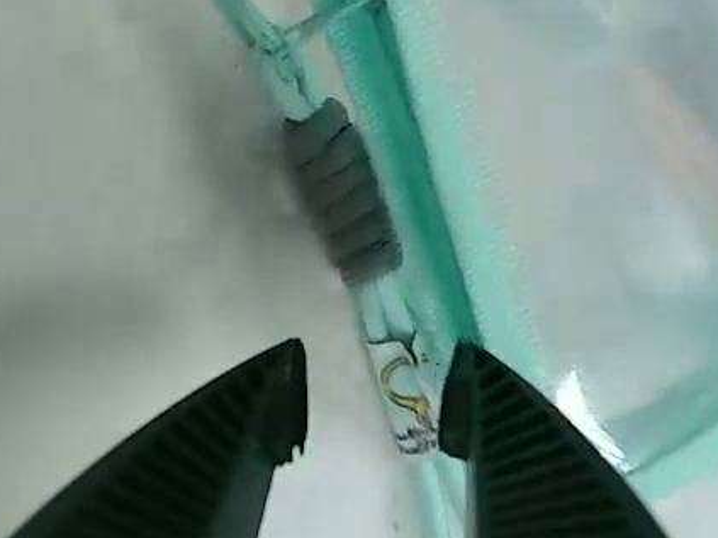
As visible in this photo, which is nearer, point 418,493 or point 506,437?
point 506,437

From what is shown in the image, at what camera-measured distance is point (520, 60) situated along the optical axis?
0.659ft

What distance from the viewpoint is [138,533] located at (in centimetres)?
8.8

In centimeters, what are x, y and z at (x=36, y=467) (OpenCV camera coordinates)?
(-6.2, 3.8, 14.9)

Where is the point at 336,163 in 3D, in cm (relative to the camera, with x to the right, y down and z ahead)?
(-0.4, -2.1, 15.4)

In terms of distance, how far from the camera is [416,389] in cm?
16.9

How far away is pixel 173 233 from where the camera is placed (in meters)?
0.16

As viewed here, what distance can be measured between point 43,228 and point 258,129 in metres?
0.05

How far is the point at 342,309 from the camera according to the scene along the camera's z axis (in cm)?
17.8

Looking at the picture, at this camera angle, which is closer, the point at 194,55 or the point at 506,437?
the point at 506,437

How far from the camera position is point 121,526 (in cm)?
8.9

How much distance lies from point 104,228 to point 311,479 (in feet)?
0.23

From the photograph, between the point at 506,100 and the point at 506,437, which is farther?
the point at 506,100

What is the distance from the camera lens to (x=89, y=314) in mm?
155

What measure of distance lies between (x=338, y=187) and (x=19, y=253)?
0.211 feet

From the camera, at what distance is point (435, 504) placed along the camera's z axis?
185 millimetres

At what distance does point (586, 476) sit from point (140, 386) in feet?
0.31

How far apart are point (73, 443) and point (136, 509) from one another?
68mm

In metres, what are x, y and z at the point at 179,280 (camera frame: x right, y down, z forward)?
(-0.038, 0.003, 0.163)

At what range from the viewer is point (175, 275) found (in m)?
0.16

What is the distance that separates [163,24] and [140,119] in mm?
22
